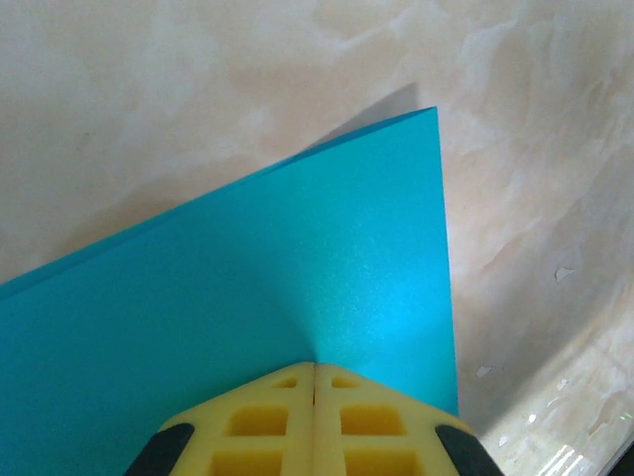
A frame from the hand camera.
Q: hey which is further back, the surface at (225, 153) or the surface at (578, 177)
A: the surface at (578, 177)
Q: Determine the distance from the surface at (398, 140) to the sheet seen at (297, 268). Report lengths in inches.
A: roughly 1.4 in
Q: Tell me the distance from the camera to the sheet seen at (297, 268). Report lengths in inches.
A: roughly 3.2 in
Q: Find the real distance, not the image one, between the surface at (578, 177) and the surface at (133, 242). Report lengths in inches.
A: roughly 5.8 in
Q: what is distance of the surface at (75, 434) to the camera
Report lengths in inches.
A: roughly 2.7 in
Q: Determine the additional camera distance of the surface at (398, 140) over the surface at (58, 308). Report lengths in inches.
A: roughly 1.0 in
